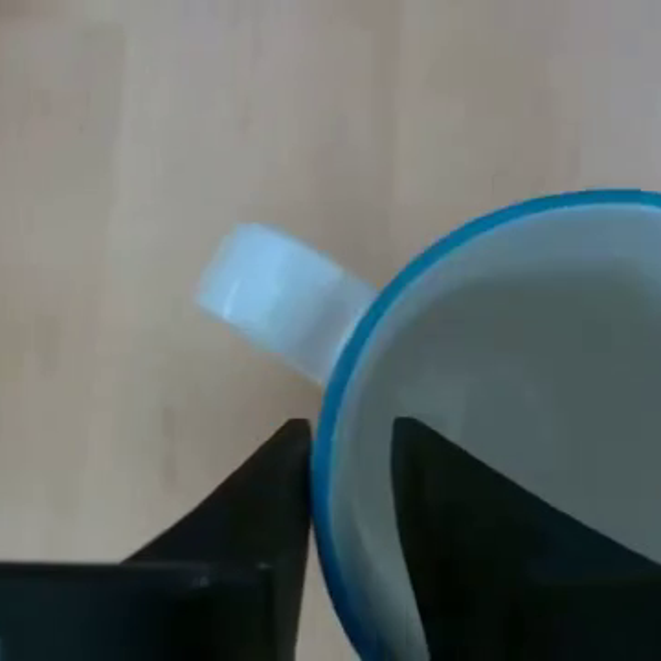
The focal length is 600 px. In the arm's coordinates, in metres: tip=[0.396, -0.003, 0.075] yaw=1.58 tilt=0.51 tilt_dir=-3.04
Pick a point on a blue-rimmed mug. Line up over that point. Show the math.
Blue-rimmed mug: at (582, 423)
Going straight down, the gripper lands at: (339, 435)
Error right in the picture ≈ 0.055 m
Error up in the picture ≈ 0.003 m
Picture right, in the arm's axes = (cos(yaw), sin(yaw)) = (cos(1.58), sin(1.58)) = (-0.009, 1.000)
Picture up, in the arm's axes = (-sin(yaw), cos(yaw)) = (-1.000, -0.009)
Move = error right × picture right + error up × picture up = 0.055 × (-0.009, 1.000) + 0.003 × (-1.000, -0.009) = (-0.003, 0.055) m
Goal = tip + move = (0.396, -0.003) + (-0.003, 0.055) = (0.393, 0.052) m
Distance to move = √((-0.003)² + 0.055²) = 0.055 m
Lined up before the move (within 0.02 m)? 0.055 ≥ 0.02, so no
